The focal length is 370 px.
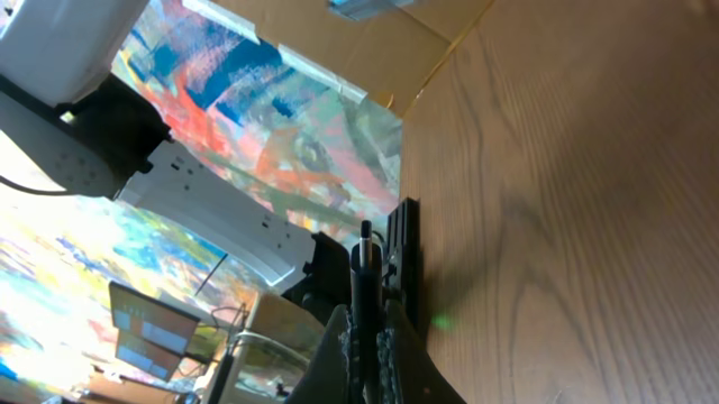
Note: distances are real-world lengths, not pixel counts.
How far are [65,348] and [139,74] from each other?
2597mm

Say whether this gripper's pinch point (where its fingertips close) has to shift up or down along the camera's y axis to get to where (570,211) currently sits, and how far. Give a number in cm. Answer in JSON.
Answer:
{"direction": "up", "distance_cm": 2.5}

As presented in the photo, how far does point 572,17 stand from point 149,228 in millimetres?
1481

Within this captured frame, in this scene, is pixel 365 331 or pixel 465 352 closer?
pixel 365 331

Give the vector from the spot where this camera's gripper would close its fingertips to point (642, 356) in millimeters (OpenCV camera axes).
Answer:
(178, 62, 129)

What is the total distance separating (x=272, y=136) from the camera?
3.353 ft

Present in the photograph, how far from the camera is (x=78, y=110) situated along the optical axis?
303 millimetres

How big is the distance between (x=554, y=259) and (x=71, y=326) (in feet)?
9.265

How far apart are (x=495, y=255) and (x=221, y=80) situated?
31.84 inches

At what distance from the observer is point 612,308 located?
253 millimetres

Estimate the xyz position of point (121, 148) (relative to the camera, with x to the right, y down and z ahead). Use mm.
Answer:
(-209, -46, 322)

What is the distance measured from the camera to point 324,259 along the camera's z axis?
431 millimetres

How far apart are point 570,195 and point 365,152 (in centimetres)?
72.0

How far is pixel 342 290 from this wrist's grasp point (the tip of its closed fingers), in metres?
0.348

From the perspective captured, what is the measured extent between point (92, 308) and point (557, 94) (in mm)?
2436

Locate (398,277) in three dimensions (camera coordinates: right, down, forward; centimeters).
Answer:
(5.7, 10.6, 49.7)

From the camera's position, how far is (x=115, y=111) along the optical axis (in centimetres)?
32.3

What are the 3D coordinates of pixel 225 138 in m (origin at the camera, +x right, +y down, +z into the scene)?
(-0.376, -0.177, 1.047)

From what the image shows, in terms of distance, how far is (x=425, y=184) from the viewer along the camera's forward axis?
2.010 feet

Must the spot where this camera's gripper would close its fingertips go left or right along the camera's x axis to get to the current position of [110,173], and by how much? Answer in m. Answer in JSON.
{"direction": "left", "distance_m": 0.206}

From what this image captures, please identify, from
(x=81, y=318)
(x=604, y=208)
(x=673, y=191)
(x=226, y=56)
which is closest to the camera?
(x=673, y=191)

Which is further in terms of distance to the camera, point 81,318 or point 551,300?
point 81,318

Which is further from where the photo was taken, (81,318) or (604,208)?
(81,318)

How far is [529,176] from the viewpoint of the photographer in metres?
0.389

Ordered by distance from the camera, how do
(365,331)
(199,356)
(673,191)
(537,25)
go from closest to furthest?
(365,331) < (673,191) < (537,25) < (199,356)

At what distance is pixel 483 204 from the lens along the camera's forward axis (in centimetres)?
44.2

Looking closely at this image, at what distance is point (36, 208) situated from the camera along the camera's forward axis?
142.5 cm
